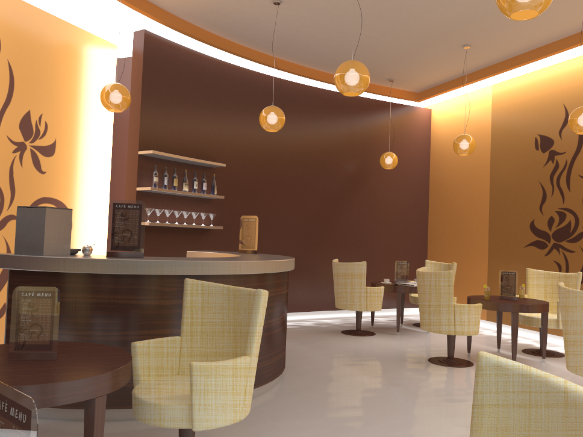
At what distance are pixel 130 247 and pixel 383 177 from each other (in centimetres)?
635

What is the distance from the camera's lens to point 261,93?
8.18 metres

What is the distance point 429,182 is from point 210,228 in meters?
4.61

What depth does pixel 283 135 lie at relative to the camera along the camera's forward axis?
27.7 ft

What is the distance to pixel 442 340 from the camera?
7119 millimetres

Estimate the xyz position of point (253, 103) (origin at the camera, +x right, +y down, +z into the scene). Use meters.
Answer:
(-0.57, -1.75, 8.08)

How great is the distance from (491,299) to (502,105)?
3699 mm

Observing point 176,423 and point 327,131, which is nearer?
point 176,423

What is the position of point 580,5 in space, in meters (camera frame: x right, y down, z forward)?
(3.22, -2.37, 5.92)

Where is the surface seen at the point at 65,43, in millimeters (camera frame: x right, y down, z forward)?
(-2728, -2119, 6467)

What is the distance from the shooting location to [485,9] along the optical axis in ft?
20.1

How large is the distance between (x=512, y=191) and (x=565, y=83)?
168 cm

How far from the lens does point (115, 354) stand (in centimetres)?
265

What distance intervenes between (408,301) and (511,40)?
4.76 m

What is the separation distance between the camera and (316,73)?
856cm

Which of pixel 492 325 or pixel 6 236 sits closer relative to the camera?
pixel 6 236

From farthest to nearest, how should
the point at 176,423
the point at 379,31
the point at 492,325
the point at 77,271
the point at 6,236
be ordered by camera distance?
the point at 492,325 → the point at 379,31 → the point at 6,236 → the point at 77,271 → the point at 176,423

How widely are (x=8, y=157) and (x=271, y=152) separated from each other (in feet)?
12.3

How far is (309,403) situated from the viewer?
4.17 metres

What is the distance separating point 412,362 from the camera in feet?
18.8

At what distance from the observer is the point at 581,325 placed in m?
3.89

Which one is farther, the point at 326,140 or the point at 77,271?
the point at 326,140

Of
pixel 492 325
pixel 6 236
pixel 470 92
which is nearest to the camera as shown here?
pixel 6 236
